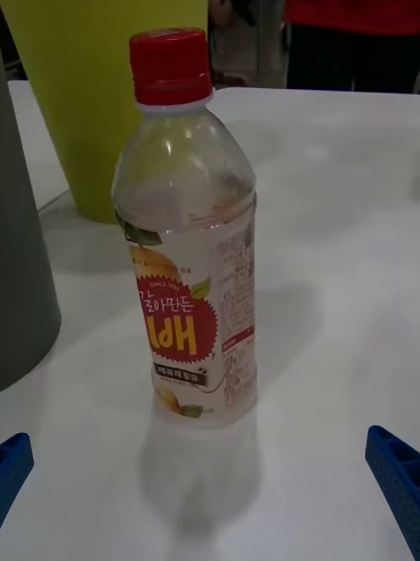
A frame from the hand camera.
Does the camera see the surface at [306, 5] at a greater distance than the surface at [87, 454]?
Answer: yes
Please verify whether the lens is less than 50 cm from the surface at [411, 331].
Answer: yes
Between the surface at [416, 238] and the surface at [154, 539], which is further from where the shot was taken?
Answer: surface at [416, 238]
